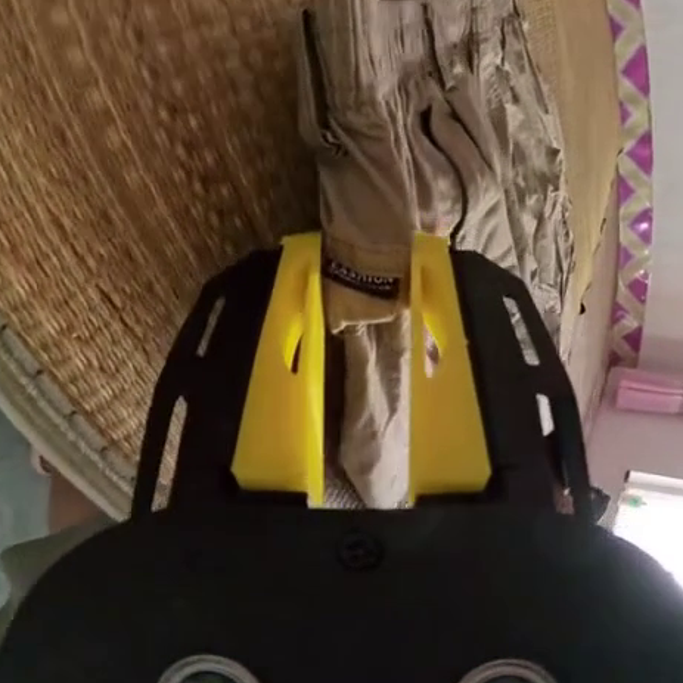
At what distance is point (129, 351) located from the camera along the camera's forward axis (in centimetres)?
16.1

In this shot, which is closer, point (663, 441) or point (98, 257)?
point (98, 257)

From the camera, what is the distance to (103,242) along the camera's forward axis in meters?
0.143

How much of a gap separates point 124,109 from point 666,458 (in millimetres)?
3013

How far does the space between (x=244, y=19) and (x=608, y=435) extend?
9.819ft

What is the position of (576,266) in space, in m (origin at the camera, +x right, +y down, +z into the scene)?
(0.544, -0.153, 0.865)

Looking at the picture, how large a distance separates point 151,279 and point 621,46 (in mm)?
2067

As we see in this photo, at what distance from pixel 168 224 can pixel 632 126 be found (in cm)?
216.5

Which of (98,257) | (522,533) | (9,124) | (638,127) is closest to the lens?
(522,533)

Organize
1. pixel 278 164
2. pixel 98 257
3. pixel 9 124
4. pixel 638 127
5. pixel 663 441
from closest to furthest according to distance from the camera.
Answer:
pixel 9 124 → pixel 98 257 → pixel 278 164 → pixel 638 127 → pixel 663 441

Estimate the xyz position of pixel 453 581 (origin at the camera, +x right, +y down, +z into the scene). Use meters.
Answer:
(0.014, 0.033, 0.052)

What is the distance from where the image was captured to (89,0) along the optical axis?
105mm

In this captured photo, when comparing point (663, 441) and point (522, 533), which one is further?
point (663, 441)

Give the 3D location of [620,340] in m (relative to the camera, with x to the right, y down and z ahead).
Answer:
(1.898, 0.083, 2.507)

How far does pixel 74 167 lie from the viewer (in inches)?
4.99

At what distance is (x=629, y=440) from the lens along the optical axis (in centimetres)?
232.5

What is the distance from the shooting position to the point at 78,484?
165 millimetres

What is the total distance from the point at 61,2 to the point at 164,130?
0.068 m

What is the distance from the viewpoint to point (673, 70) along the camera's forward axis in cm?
116.8

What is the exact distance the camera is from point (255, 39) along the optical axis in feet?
0.541

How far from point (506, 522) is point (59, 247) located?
15.7cm

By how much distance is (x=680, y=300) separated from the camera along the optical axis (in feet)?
6.616

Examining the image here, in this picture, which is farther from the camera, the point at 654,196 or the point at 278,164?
the point at 654,196
